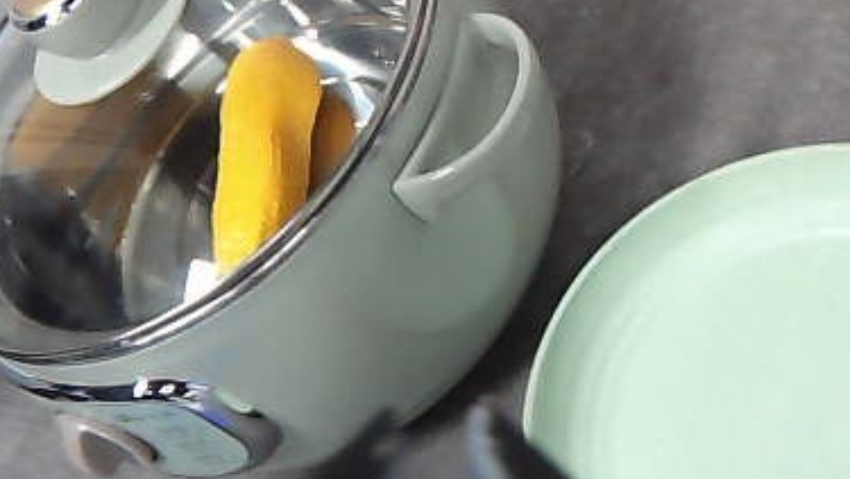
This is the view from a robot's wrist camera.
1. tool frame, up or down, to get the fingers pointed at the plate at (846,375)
down
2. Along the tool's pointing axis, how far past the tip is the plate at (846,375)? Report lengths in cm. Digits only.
19.8
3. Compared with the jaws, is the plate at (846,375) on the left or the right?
right
